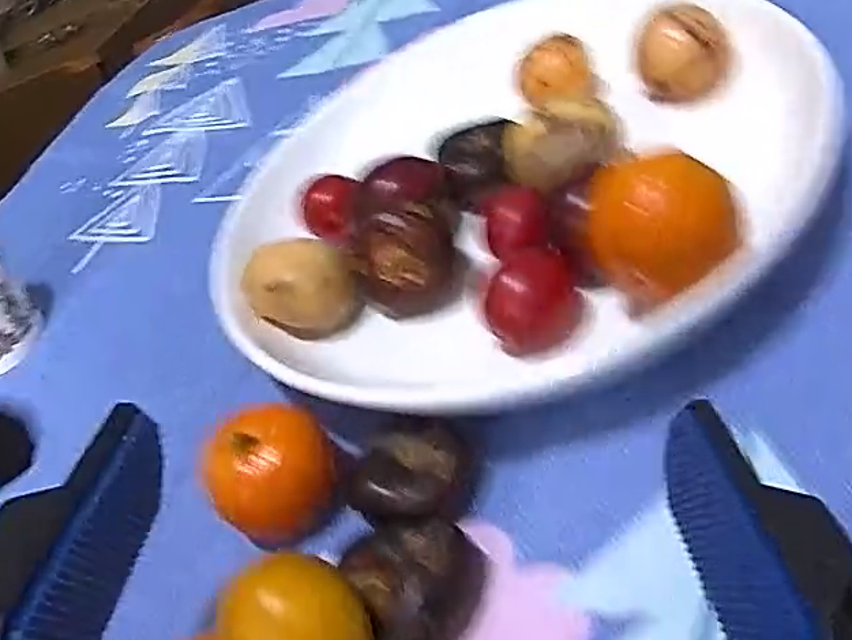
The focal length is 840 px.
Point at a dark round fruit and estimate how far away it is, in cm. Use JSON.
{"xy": [404, 250], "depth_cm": 29.8}
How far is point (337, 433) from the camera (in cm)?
29.3
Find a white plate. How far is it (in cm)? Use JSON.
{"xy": [795, 98], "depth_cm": 29.5}
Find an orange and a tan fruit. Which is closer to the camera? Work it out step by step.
Orange: at (659, 221), depth ≈ 22.5 cm
Tan fruit: at (300, 287), depth ≈ 30.3 cm
Comparison: 22.5 < 30.3
Closer to the camera: orange
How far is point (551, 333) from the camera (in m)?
0.258
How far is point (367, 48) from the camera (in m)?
0.540
